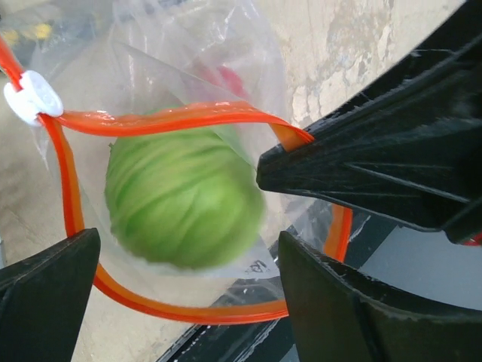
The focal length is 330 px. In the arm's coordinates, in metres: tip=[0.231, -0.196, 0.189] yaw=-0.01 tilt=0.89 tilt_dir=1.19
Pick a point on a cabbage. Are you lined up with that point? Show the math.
Cabbage: pixel (181, 196)
Spot straight below the gripper: (181, 233)
Gap right in the image ≈ -0.001 m
Gap up in the image ≈ 0.018 m
Image right, in the arm's axes = (cos(yaw), sin(yaw)) = (cos(-0.01), sin(-0.01)) = (1.000, -0.010)
Image up, in the arm's axes = (-sin(yaw), cos(yaw)) = (0.010, 1.000)
Move = gap right · image right + gap up · image up = -0.001 · (1.000, -0.010) + 0.018 · (0.010, 1.000) = (-0.001, 0.018) m
Goal = tip + move = (0.231, -0.196) + (-0.001, 0.018) = (0.230, -0.178) m
Distance to move = √((-0.001)² + 0.018²) = 0.018 m
Lined up (within 0.02 m)? 0.018 < 0.02, so yes
